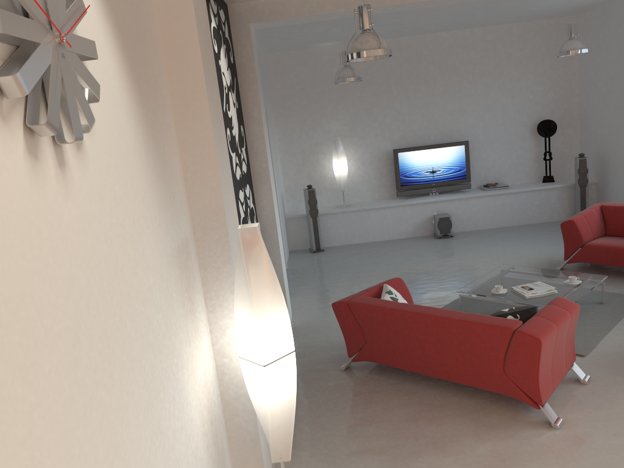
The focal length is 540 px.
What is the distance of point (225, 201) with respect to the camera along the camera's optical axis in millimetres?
3094

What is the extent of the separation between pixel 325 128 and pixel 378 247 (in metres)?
2.41

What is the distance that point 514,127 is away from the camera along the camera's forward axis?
988 cm

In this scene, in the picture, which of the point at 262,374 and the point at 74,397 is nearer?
the point at 74,397

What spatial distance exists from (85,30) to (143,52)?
25.4 inches

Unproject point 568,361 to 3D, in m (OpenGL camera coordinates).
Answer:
(2.01, -1.00, -4.24)

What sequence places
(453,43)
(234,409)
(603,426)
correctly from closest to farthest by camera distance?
(234,409)
(603,426)
(453,43)

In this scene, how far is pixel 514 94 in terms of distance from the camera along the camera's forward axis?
9757 millimetres

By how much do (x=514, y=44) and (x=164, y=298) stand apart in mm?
9071

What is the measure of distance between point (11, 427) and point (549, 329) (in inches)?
134

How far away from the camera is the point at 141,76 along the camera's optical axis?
2.47 metres

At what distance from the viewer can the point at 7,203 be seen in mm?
1326

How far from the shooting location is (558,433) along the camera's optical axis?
369cm

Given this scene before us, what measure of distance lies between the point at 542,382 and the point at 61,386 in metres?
3.31

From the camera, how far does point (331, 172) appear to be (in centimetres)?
1009

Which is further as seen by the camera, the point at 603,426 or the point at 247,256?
the point at 603,426

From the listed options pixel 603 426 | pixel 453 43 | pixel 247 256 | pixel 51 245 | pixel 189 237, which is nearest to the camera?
pixel 51 245

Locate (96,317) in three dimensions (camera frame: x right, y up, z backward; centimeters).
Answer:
(-69, -27, -174)

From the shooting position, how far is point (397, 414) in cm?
415

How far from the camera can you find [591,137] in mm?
9465

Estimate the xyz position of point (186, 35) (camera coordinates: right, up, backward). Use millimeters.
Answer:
(-662, 1052, -2858)

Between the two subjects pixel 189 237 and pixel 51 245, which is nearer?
pixel 51 245

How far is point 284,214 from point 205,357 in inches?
259
